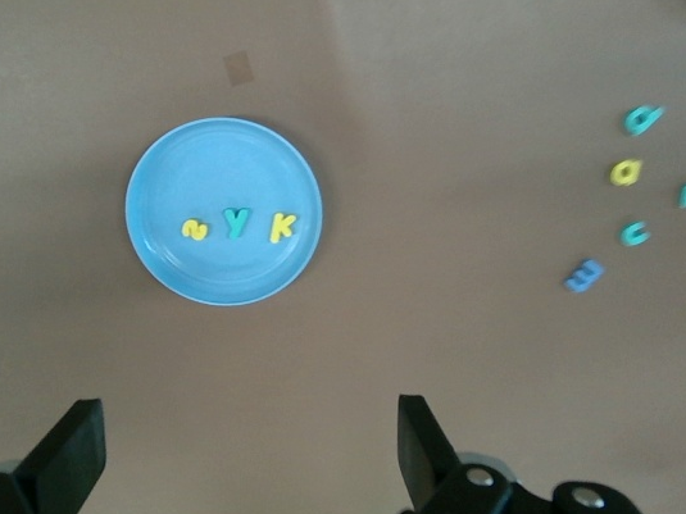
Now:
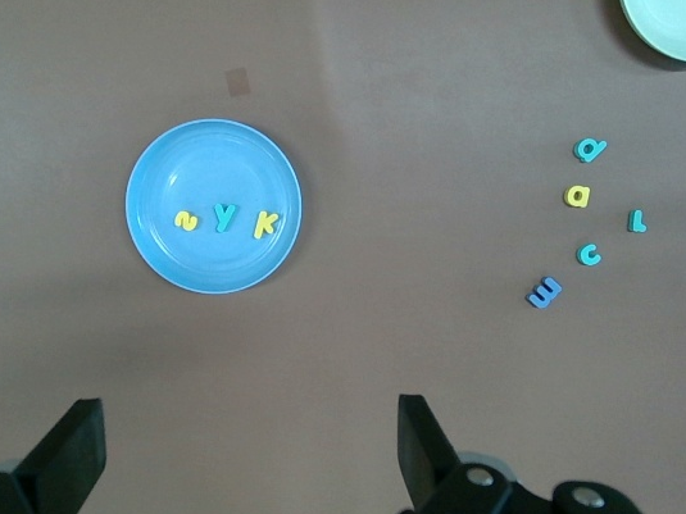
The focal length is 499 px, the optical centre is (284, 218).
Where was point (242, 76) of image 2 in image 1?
[244, 61]
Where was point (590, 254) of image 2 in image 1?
[635, 233]
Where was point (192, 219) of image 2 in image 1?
[202, 228]
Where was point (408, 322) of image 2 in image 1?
[439, 315]
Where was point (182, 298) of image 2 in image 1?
[198, 307]
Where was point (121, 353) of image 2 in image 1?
[139, 366]
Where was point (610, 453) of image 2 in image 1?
[645, 426]
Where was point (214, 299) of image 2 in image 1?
[232, 306]
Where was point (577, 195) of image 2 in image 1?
[625, 171]
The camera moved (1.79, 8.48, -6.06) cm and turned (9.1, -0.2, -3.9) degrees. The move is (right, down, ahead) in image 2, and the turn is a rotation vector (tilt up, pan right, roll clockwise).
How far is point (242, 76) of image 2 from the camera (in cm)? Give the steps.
Match in image 1: (244, 61)
Lens distortion: small
Corrected for the turn = (244, 61) rotated by (-9.1, 0.2, 3.9) degrees = (255, 142)
Disparity in y = 142 − 76 = 66 px
Pixels from centre = 142 − 218 = -76 px
Depth = (focal length × move down − pixels from centre × move ahead) ÷ disparity = (499 × 8.48 − (-76) × (-6.06)) ÷ 66 = (4231.52 − 460.56) ÷ 66 = 3770.96 ÷ 66 = 57.1 cm
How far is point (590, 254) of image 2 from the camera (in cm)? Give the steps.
Match in image 1: (635, 233)
Lens distortion: small
Corrected for the turn = (635, 233) rotated by (-9.1, 0.2, 3.9) degrees = (641, 338)
Disparity in y = 338 − 254 = 84 px
Pixels from centre = 338 − 218 = 120 px
Depth = (focal length × move down − pixels from centre × move ahead) ÷ disparity = (499 × 8.48 − 120 × (-6.06)) ÷ 84 = (4231.52 − (-727.2)) ÷ 84 = 4958.72 ÷ 84 = 59.0 cm
